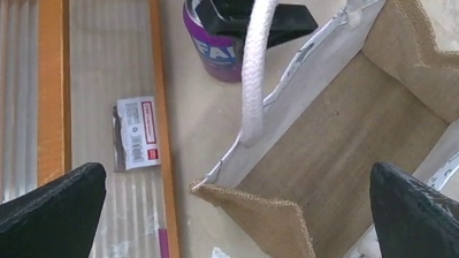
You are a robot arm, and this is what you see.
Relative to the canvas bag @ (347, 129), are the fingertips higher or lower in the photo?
lower
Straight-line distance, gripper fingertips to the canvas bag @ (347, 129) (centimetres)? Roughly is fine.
30 cm
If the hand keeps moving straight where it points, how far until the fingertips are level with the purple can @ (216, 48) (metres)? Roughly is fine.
0.20 m
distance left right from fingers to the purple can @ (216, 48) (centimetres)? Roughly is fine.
3 cm to the left
